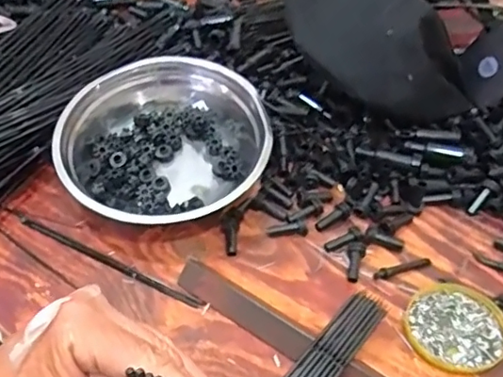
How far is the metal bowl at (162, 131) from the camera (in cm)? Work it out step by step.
Edges: (51, 143), (273, 143)
Physical size ≈ 23.6 cm
Size in pixels = 273 - 51 = 222 px
Focal length ≈ 550 px
Distance = focal length × physical size / size in pixels = 550 × 23.6 / 222 = 58.5 cm
